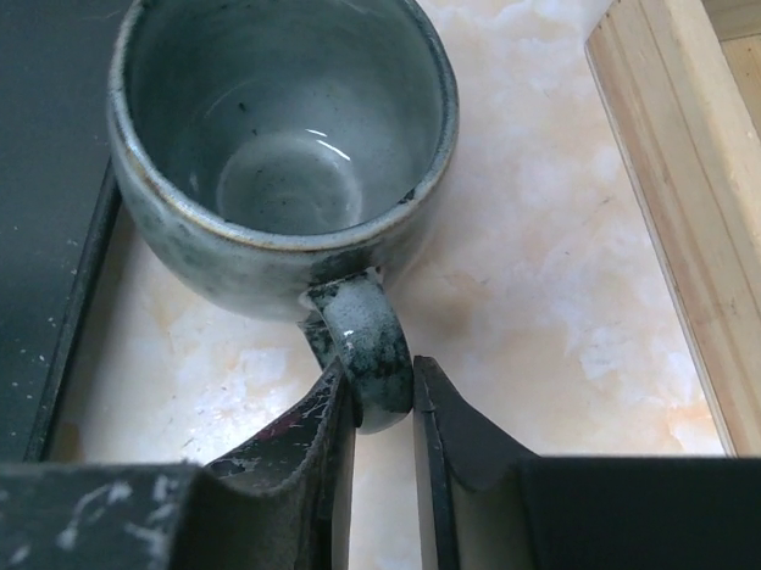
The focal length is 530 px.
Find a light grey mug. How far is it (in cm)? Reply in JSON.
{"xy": [283, 98], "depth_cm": 16.4}
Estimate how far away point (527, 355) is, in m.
0.21
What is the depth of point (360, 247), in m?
0.12
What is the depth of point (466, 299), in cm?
20.8
